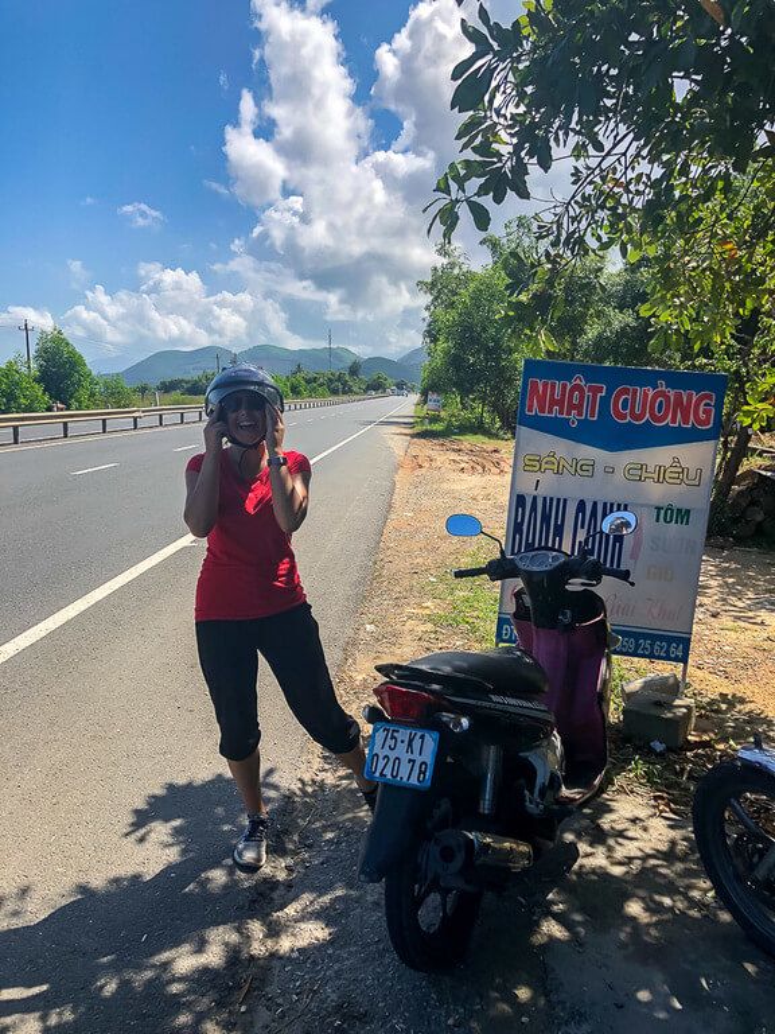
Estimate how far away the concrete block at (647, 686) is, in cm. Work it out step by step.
Edges: (621, 690), (681, 685)
True span ≈ 35.9 cm
Apparent span = sqrt((681 - 621)^2 + (690 - 685)^2) = 60 px
Focal length ≈ 690 px
Depth = focal length * true span / apparent span = 690 * 35.9 / 60 = 412.9 cm
